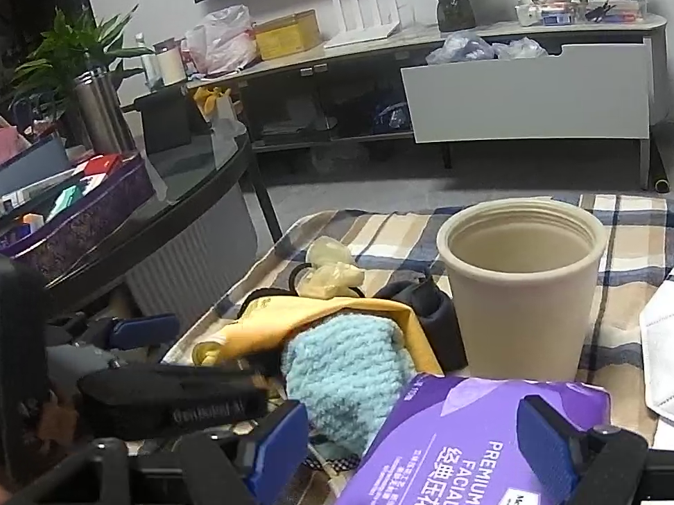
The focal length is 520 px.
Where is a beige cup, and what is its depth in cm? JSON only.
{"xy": [541, 287], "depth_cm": 22.9}
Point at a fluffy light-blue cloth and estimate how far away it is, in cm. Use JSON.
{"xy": [345, 368], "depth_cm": 25.4}
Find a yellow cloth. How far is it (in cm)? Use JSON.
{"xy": [272, 318], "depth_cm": 27.0}
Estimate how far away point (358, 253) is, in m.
0.49
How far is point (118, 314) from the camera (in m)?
0.58
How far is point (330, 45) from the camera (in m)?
1.49
